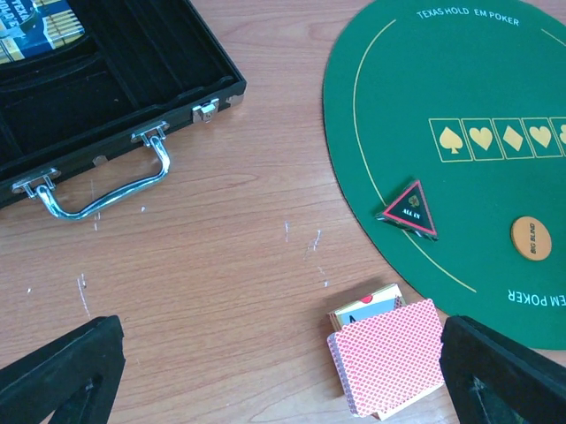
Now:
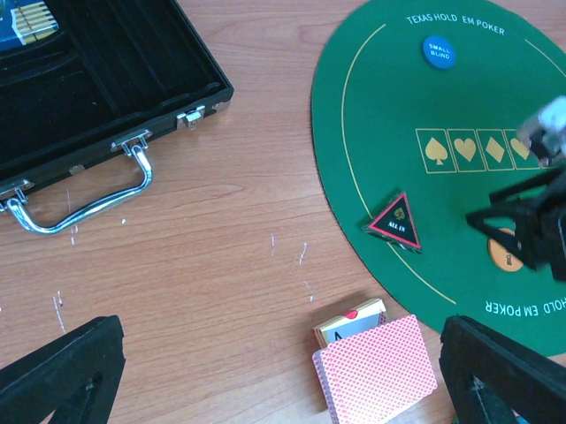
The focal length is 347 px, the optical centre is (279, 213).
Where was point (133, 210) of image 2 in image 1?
[152, 198]
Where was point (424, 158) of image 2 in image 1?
[439, 147]
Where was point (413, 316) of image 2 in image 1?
[430, 300]
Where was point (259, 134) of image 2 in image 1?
[272, 126]
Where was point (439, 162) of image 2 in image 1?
[455, 151]
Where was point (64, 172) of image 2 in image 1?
[88, 163]
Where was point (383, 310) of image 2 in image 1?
[399, 295]
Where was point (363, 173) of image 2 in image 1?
[376, 162]
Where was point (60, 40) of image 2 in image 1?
[86, 43]
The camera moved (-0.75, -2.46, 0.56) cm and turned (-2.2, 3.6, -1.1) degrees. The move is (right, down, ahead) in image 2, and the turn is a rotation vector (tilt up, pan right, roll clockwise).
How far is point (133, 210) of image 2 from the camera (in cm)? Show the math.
Match in image 1: (152, 198)
Lens distortion: small
With the camera's turn undone = (152, 198) rotated by (2.2, -3.6, 1.1) degrees = (127, 181)
Disparity in y = 181 − 210 = -29 px
Pixels from centre = 181 − 213 = -32 px
Depth = (focal length × move down − pixels from centre × move ahead) / disparity = (347 × (-2.46) − (-32) × 0.56) / (-29) = (-853.62 − (-17.92)) / (-29) = -835.7 / (-29) = 28.8 cm
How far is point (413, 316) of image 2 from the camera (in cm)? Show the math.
Match in image 1: (430, 300)
Lens distortion: small
With the camera's turn undone = (430, 300) rotated by (2.2, -3.6, 1.1) degrees = (402, 287)
Disparity in y = 287 − 316 = -29 px
Pixels from centre = 287 − 213 = 74 px
Depth = (focal length × move down − pixels from centre × move ahead) / disparity = (347 × (-2.46) − 74 × 0.56) / (-29) = (-853.62 − 41.44) / (-29) = -895.06 / (-29) = 30.9 cm
